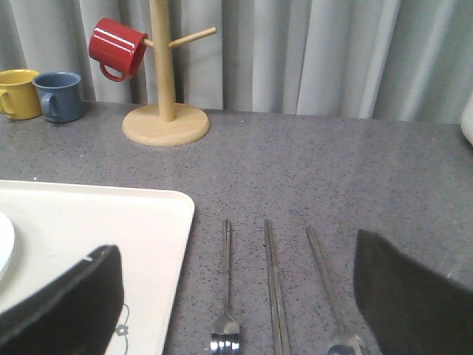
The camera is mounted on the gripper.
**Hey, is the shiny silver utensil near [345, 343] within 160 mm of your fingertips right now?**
No.

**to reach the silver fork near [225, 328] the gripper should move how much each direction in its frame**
That's 12 mm to the left, 174 mm down and 154 mm forward.

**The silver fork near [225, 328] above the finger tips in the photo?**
No.

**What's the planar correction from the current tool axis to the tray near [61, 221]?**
The sideways and vertical offset from the gripper's axis to the tray near [61, 221] is 204 mm to the left and 134 mm down.

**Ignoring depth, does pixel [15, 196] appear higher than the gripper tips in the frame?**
Yes.

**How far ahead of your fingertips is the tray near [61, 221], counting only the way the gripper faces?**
Something like 275 mm.

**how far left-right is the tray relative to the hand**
204 mm to the left, more or less.

